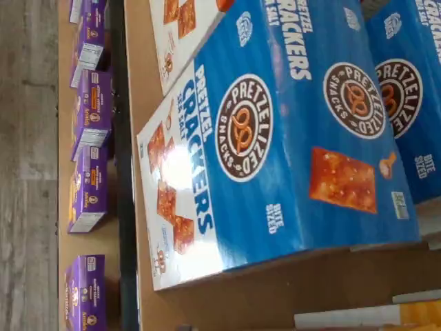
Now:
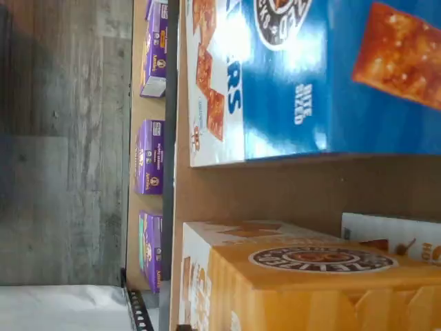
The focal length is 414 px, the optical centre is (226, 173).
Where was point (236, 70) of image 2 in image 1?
[205, 199]
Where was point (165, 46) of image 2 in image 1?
[96, 183]
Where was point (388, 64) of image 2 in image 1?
[330, 185]
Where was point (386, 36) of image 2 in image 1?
[325, 168]
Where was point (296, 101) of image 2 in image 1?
[268, 216]
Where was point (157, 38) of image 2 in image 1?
[88, 177]
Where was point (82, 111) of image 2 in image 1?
[4, 257]
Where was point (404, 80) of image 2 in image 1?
[342, 194]
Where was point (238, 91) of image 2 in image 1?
[208, 215]
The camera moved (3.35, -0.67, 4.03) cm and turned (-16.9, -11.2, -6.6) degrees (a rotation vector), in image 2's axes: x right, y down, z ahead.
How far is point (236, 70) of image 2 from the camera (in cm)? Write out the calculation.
In image 1: (205, 199)
Lens distortion: small
Without the rotation = (205, 199) rotated by (16.9, 11.2, 6.6) degrees = (292, 77)
Parallax in x = 292 − 236 = 56 px
Pixels from centre = 292 − 226 = 66 px
Depth = (focal length × move right − pixels from centre × move ahead) / parallax = (414 × 3.35 − 66 × 4.03) / 56 = (1386.9 − 265.98) / 56 = 1120.92 / 56 = 20.0 cm
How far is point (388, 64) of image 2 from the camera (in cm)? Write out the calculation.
In image 1: (330, 185)
Lens distortion: small
Without the rotation = (330, 185) rotated by (16.9, 11.2, 6.6) degrees = (432, 75)
Parallax in x = 432 − 388 = 44 px
Pixels from centre = 432 − 226 = 206 px
Depth = (focal length × move right − pixels from centre × move ahead) / parallax = (414 × 3.35 − 206 × 4.03) / 44 = (1386.9 − 830.18) / 44 = 556.72 / 44 = 12.7 cm
